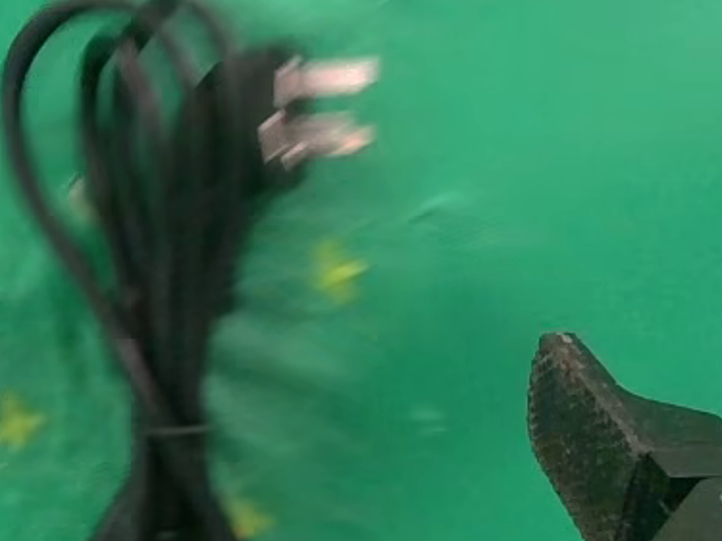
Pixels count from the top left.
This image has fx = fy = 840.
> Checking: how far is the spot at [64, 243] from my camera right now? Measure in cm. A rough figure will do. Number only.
20
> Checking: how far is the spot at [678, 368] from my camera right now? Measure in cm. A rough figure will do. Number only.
22
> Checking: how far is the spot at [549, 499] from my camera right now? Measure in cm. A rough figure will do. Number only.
21
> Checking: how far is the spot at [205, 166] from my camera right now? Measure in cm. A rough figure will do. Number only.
20
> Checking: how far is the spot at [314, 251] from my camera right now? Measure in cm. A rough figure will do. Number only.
21
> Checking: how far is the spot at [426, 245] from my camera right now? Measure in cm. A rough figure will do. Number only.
22
